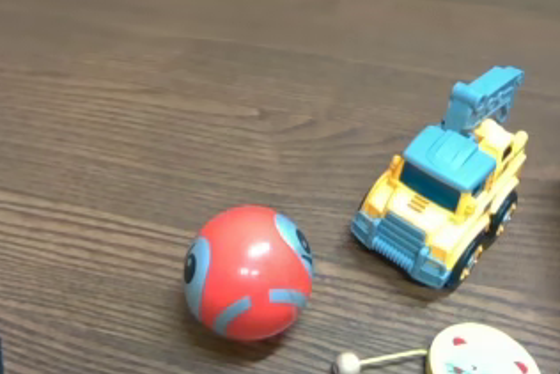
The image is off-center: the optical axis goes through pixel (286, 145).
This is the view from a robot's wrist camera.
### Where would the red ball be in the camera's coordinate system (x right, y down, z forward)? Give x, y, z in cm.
(-1.4, 4.4, 23.9)

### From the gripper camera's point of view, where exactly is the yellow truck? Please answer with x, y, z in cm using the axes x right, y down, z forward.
(7.5, 2.9, 28.3)

